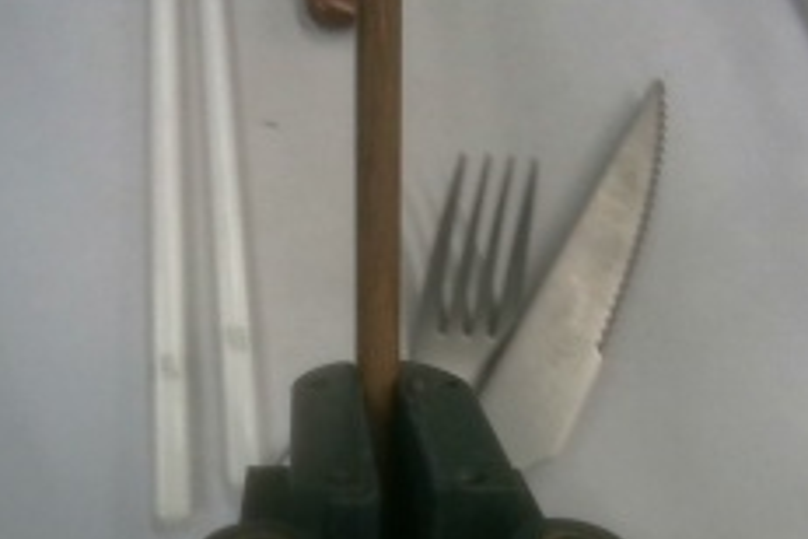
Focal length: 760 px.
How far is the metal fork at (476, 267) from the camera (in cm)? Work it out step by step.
Physical size ≈ 2.2 cm
Endpoints: (433, 257), (524, 279)
Size in pixels = √((524 - 433)² + (279 - 257)²) = 94 px
Distance = focal length × physical size / size in pixels = 760 × 2.2 / 94 = 17.8 cm
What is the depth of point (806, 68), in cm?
19.7
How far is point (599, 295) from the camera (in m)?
0.172
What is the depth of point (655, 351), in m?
0.182
